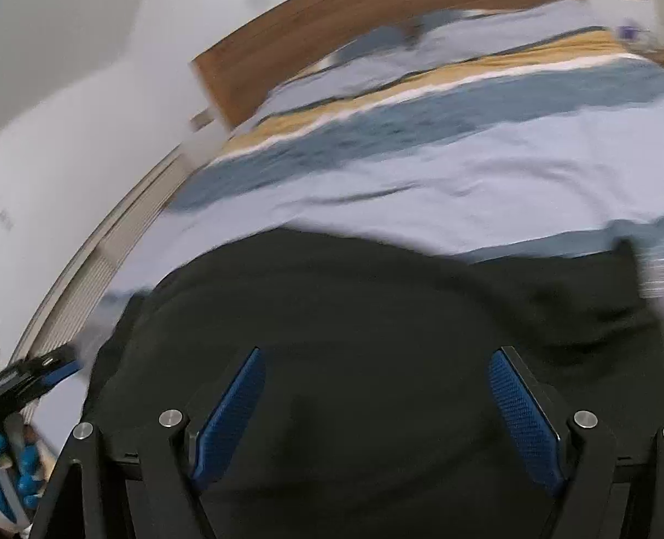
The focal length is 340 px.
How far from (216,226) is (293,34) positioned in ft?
3.48

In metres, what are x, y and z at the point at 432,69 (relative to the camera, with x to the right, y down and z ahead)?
(0.310, -0.656, 0.924)

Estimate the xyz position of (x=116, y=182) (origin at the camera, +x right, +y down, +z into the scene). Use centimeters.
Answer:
(-115.6, -43.7, 148.0)

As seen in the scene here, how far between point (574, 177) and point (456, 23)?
91.9 cm

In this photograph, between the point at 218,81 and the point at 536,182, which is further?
the point at 218,81

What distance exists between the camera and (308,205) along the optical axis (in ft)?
1.99

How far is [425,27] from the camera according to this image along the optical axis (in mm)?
1003

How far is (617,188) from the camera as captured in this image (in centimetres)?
28.9

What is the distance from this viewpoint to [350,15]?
112.8 centimetres

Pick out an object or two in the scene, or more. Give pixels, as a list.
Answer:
- garment (371, 324)

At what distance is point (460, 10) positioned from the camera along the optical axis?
952 mm

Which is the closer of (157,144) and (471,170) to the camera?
(471,170)

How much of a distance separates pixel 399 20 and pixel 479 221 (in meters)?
1.21

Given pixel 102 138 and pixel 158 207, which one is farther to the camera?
pixel 158 207

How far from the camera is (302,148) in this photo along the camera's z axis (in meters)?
0.88

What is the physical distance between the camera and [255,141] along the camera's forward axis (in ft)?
3.88

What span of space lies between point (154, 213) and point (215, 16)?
3.610 feet

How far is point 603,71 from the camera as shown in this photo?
20.08 inches
